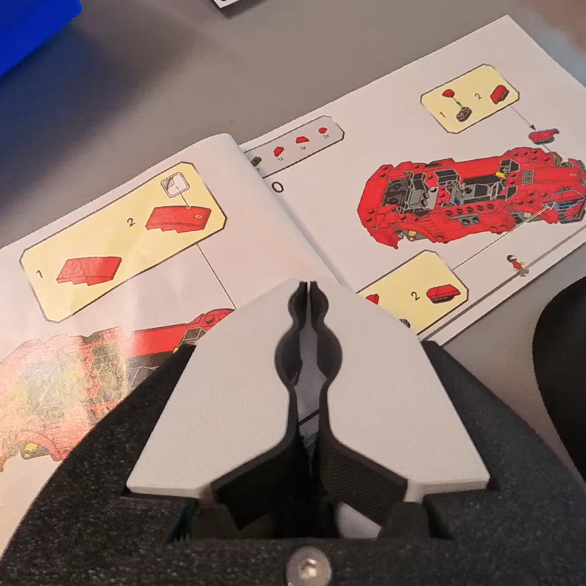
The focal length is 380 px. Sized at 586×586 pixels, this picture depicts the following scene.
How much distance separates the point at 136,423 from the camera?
7.6cm

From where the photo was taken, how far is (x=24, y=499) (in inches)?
4.97

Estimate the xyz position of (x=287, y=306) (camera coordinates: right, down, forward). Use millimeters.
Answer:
(-1, 4, 110)

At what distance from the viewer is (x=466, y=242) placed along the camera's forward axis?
0.166 metres

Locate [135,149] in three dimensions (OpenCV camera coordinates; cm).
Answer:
(-7.1, -6.5, 18.1)

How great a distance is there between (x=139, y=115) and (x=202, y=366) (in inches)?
5.92

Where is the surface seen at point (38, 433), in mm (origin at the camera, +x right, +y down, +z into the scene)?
(-88, 49, 134)

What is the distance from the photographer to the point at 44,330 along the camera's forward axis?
0.147 metres

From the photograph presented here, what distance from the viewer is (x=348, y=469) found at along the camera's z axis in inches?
2.67

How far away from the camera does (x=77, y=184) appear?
173mm

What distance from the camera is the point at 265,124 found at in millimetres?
188

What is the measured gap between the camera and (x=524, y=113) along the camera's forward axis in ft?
0.635

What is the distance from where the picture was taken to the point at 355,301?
0.110 metres
